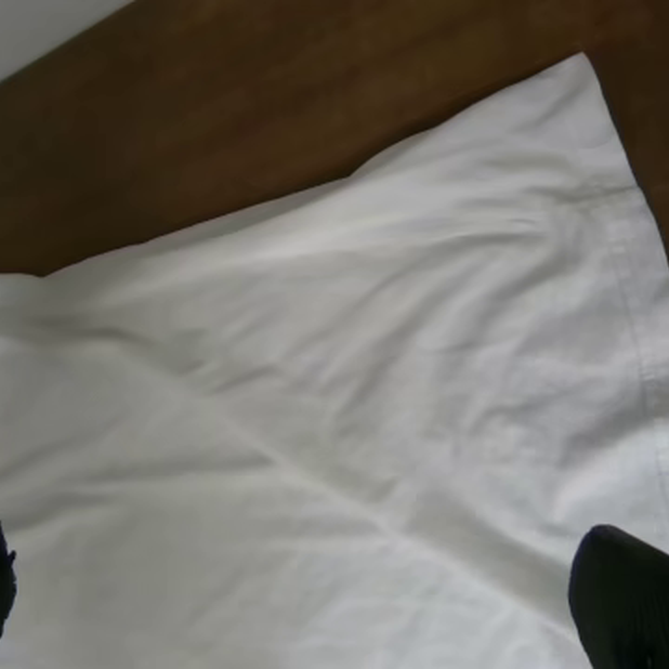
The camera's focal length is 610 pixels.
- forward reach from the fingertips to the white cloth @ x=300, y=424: 0.21 metres
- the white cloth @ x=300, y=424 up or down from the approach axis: down
